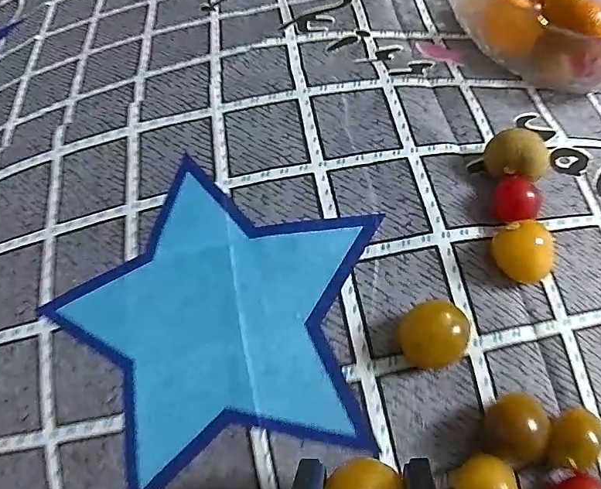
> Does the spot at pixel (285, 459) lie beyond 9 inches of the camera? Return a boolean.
False
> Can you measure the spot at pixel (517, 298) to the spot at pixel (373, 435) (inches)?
2.9 inches.
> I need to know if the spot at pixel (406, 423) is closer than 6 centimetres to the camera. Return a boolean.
False
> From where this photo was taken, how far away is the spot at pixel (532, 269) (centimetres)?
15.4 centimetres.
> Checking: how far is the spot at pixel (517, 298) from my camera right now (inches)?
6.4 inches.
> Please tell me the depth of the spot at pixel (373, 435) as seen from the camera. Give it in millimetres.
142 millimetres.
